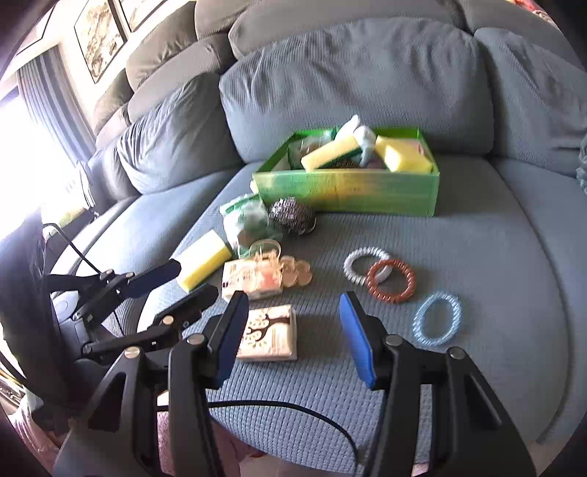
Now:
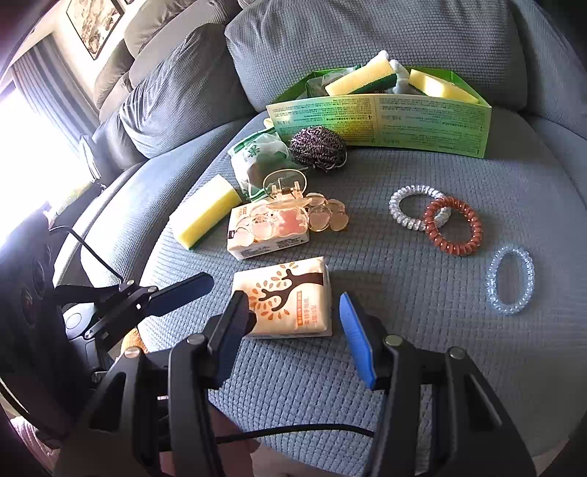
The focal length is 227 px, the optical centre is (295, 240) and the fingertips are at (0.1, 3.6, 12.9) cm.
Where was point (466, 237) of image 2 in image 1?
[402, 288]
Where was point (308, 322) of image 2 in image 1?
[279, 349]
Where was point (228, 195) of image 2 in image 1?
[221, 252]
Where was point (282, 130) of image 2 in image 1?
[265, 195]
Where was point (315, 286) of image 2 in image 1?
[285, 326]
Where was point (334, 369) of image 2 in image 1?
[298, 382]
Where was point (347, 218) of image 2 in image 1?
[311, 275]
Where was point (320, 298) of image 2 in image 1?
[287, 334]
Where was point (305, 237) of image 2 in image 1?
[279, 290]
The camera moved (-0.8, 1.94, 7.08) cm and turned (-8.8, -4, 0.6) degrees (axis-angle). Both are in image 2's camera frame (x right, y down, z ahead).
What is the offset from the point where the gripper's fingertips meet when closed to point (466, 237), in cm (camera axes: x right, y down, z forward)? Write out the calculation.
In image 1: (402, 288)
Lens distortion: too large to triangulate
Depth by eye ≈ 14.4 cm
Right of the camera ≈ 13.7 cm
Down from the camera ≈ -0.2 cm
Offset = (right, down, depth) - fingertips = (13.7, -0.2, 14.4) - (0.1, 3.6, 12.9) = (13.6, -3.8, 1.5) cm
Between the fingers? no
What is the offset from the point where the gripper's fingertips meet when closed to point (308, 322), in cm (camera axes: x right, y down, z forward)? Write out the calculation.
In image 1: (279, 349)
Lens distortion: too large to triangulate
Depth by eye ≈ 13.2 cm
Right of the camera ≈ 0.8 cm
Down from the camera ≈ 5.0 cm
Offset = (right, down, depth) - fingertips = (0.8, 5.0, 13.2) - (0.1, 3.6, 12.9) = (0.7, 1.4, 0.3) cm
Between the fingers? maybe
